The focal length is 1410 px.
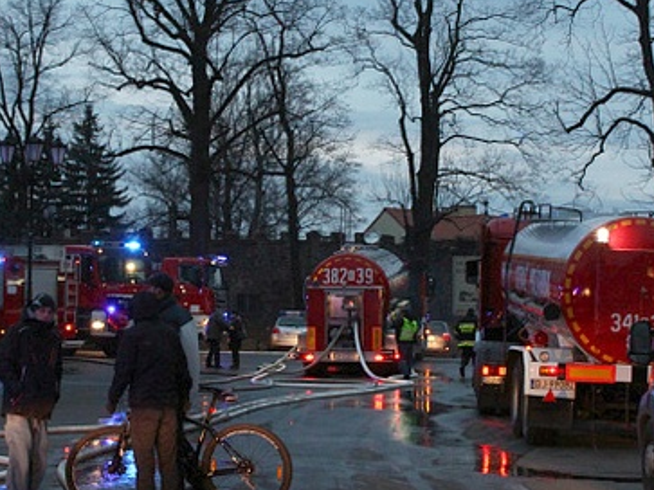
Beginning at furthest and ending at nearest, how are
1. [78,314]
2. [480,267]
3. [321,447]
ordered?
[78,314] > [480,267] > [321,447]

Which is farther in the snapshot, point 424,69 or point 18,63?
point 18,63

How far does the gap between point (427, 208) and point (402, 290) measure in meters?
8.20

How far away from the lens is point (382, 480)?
14.8 metres

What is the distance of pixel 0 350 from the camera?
11.7 meters

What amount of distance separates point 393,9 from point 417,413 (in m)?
26.1

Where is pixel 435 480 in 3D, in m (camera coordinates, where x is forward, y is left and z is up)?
(14.90, -1.13, -2.46)

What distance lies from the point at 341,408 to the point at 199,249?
23601mm

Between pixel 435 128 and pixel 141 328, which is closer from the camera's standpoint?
pixel 141 328

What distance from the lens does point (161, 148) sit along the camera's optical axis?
46.5m

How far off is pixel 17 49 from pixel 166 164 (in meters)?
20.7

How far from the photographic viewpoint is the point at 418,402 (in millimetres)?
27299

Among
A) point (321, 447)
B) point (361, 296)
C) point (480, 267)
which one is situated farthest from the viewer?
point (361, 296)

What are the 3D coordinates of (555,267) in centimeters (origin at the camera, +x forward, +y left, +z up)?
(1955, -316, -31)

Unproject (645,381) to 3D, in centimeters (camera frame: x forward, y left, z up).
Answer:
(1933, -434, -185)

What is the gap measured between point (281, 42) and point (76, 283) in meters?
11.7

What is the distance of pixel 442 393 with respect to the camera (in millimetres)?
30149

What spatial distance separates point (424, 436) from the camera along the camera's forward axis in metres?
20.2

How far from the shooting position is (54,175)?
1844 inches

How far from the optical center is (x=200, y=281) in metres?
46.8

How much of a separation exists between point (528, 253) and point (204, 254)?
27122 mm

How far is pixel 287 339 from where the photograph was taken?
169ft

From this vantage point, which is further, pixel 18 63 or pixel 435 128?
pixel 18 63
